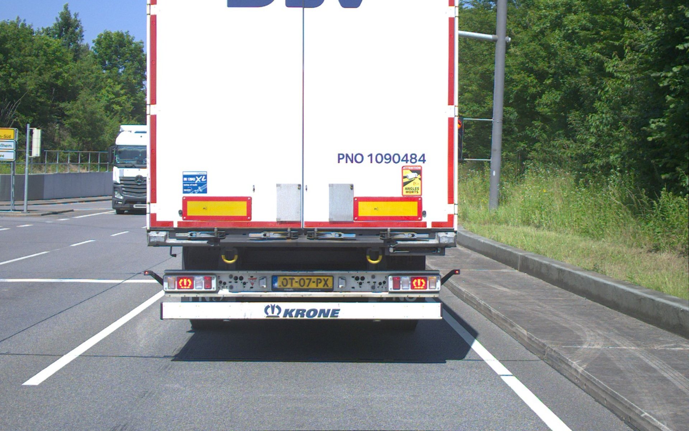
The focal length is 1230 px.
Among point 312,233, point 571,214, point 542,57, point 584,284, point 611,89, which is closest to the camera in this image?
point 312,233

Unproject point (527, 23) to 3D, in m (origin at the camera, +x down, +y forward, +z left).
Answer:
(-6.09, 40.08, -6.03)

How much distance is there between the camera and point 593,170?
30.4m

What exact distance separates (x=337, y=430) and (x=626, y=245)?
14.4 m

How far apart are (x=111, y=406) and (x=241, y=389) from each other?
1.21 metres

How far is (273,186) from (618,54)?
868 inches

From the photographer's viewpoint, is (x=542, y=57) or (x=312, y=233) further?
(x=542, y=57)

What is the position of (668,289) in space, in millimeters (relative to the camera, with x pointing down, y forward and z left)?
(877, 13913, -3687)

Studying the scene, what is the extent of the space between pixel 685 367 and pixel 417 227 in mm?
2427

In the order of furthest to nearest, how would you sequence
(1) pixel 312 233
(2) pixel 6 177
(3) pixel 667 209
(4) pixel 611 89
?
(2) pixel 6 177 > (4) pixel 611 89 > (3) pixel 667 209 > (1) pixel 312 233

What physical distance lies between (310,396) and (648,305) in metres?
5.43

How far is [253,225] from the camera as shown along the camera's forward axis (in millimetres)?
10049

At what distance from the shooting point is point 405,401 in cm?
894

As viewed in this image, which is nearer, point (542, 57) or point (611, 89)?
point (611, 89)

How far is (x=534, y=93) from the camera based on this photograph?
37.8 meters

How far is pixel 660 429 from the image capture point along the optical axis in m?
7.43

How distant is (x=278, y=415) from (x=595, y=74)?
24.3 metres

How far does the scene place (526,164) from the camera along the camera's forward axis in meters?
38.9

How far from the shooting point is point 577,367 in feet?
32.3

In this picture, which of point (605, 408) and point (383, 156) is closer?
point (605, 408)

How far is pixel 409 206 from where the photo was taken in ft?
33.0

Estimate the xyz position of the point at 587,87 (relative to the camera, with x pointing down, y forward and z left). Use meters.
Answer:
(-3.25, 32.57, -6.49)

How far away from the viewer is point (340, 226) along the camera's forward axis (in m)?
10.4
